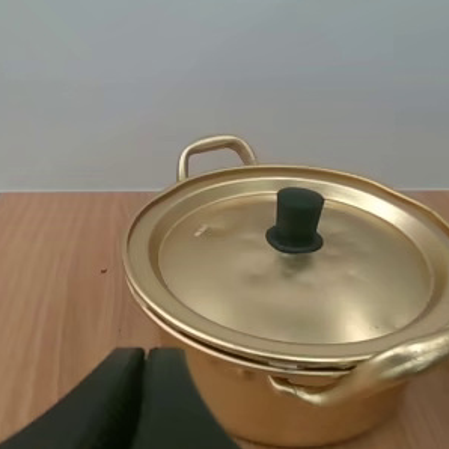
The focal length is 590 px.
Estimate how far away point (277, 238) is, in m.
0.283
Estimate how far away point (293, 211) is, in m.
0.271
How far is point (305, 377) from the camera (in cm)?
22.2
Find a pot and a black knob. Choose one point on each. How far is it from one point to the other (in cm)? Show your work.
Pot: at (309, 288), depth ≈ 25.7 cm
Black knob: at (296, 235), depth ≈ 27.7 cm
Offset across the image ≈ 2.3 cm
Depth offset = 27.7 - 25.7 = 2.0 cm
Straight-line distance = √(offset across the image² + depth offset²) = √(2.3² + 2.0²) = 3.0 cm
